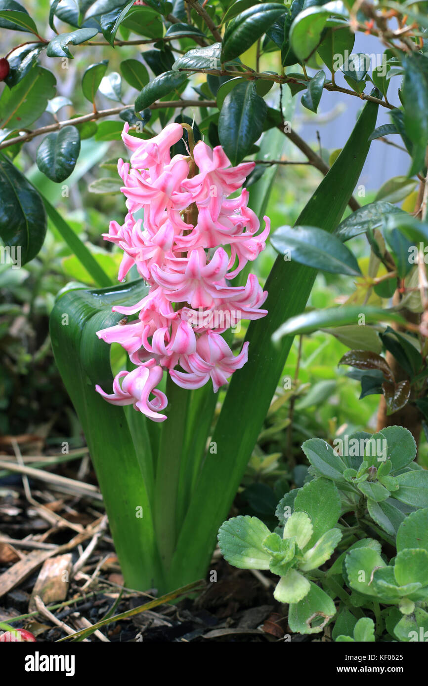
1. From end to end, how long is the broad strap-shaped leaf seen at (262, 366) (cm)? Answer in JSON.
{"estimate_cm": 26.3}
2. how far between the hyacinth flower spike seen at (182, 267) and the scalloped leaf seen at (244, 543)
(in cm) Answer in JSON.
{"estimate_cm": 12.6}
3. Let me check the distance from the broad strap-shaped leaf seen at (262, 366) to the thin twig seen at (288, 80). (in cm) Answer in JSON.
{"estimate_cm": 13.7}
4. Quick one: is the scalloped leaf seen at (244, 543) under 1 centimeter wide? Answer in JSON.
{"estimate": false}
